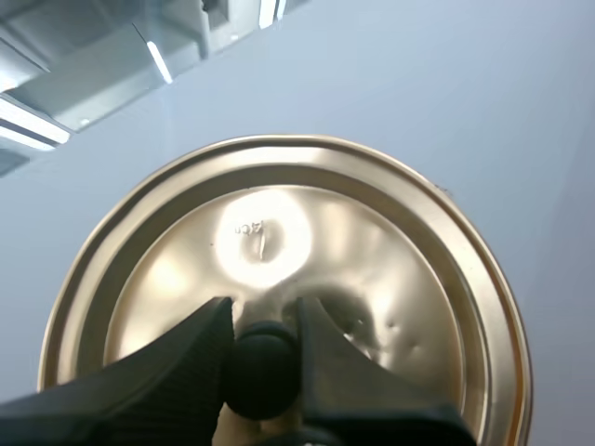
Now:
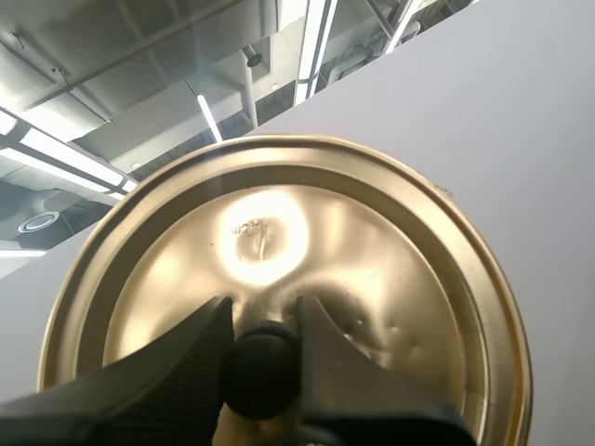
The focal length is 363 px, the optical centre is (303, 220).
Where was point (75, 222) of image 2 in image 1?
hidden
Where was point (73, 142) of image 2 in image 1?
[8, 94]
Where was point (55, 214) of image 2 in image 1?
out of view
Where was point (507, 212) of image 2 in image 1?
[472, 159]
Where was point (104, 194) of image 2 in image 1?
[49, 153]
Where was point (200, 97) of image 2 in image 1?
[151, 44]
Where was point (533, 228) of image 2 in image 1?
[497, 175]
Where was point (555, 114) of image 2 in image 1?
[524, 56]
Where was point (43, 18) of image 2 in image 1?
out of view
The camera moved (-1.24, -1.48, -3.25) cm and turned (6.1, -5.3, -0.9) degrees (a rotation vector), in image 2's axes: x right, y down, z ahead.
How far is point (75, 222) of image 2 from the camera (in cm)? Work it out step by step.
In image 1: hidden, so can't triangulate
Depth by eye ≈ 226.4 cm
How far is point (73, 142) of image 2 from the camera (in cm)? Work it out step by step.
In image 1: (8, 94)
Lens distortion: small
Corrected for the turn = (8, 94) rotated by (-6.1, 5.3, 0.9) degrees = (69, 139)
Disparity in x = 69 - 73 = -4 px, too small to triangulate
Depth by eye ≈ 191.6 cm
